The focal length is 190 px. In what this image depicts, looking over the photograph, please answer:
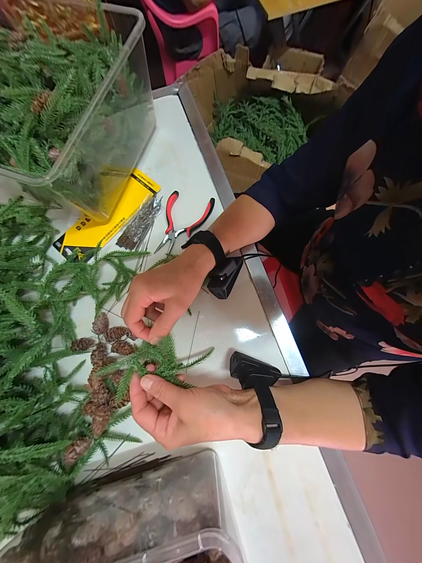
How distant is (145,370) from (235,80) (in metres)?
1.30

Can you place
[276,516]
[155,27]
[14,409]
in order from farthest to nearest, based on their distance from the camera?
[155,27] > [276,516] > [14,409]

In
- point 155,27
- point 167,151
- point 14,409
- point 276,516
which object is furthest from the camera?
point 155,27

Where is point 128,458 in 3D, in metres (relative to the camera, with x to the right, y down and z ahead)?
(-0.126, 0.268, 0.281)

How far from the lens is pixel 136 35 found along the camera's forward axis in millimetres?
251

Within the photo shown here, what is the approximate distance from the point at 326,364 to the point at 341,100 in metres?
1.09

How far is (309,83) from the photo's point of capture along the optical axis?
2.649 feet

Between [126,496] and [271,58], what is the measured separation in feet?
5.76

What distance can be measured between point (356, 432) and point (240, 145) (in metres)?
0.84

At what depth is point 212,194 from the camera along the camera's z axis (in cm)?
36.3

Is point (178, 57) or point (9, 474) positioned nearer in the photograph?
point (9, 474)

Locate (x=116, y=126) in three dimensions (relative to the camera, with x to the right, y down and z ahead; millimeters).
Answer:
(-150, -247, 295)

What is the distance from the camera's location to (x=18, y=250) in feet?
1.08

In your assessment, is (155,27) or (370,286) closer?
(370,286)

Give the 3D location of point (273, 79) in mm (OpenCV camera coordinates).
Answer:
(278, -902, 827)

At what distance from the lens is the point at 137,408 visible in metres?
0.21

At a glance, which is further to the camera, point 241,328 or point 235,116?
point 235,116

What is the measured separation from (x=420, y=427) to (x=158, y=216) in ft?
1.54

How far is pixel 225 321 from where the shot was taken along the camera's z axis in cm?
31.9

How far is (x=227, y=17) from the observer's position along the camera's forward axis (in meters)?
0.90

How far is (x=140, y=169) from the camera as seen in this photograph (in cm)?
38.1

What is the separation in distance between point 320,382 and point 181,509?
0.23 metres

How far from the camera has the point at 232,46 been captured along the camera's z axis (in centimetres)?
94.2
